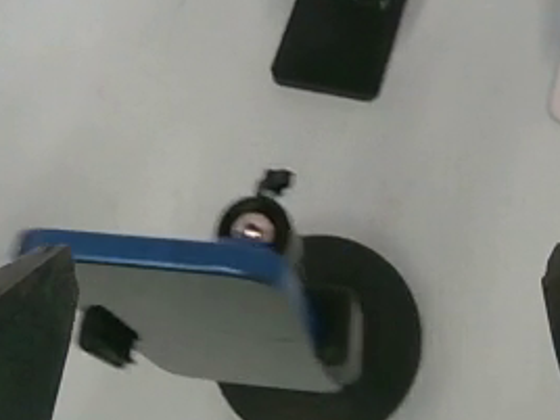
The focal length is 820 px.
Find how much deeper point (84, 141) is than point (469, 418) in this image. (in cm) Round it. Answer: 10 cm
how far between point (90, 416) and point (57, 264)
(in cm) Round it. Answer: 33 cm
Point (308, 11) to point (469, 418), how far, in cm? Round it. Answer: 27 cm
